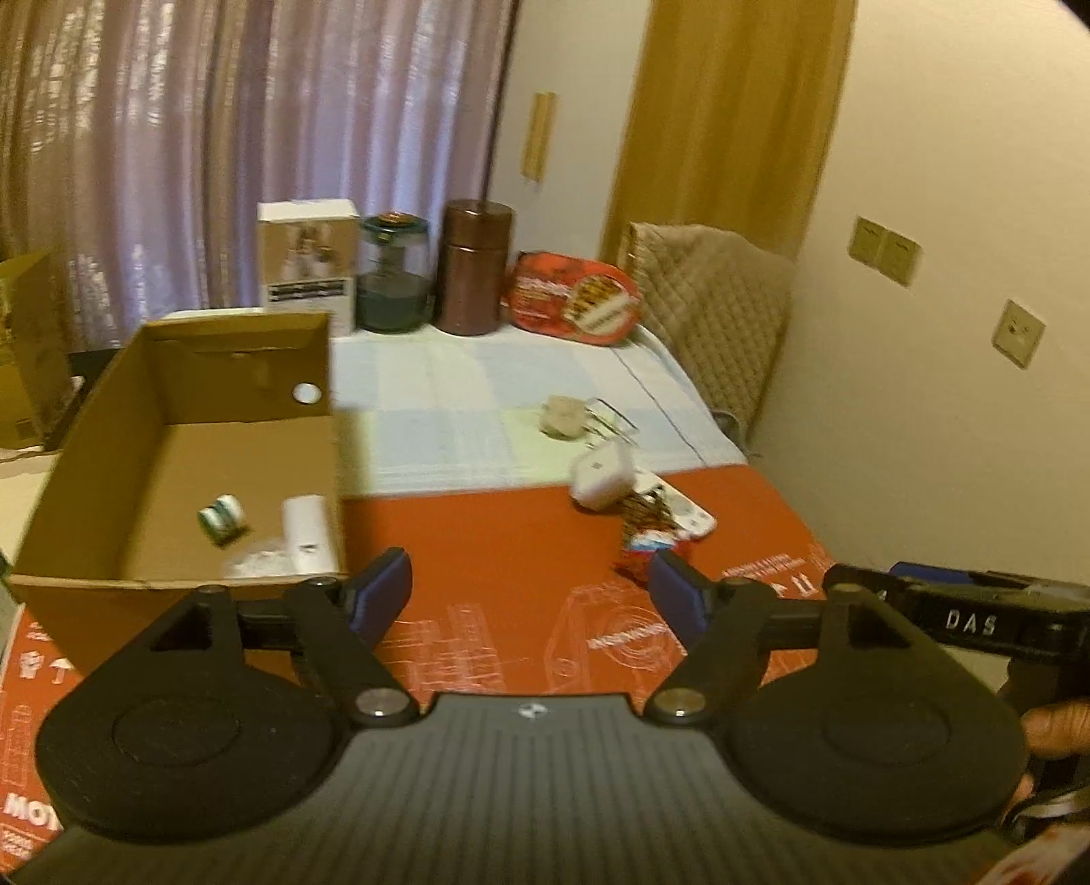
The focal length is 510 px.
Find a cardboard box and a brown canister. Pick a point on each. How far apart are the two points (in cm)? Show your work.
Cardboard box: at (308, 241), depth ≈ 58.4 cm
Brown canister: at (475, 247), depth ≈ 68.8 cm
Offset in the image plane ≈ 21.1 cm
Depth offset = 68.8 - 58.4 = 10.4 cm
Total distance = √(offset in the image plane² + depth offset²) = √(21.1² + 10.4²) = 23.5 cm
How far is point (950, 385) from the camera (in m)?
0.690
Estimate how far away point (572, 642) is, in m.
0.365
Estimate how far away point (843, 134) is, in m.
0.811
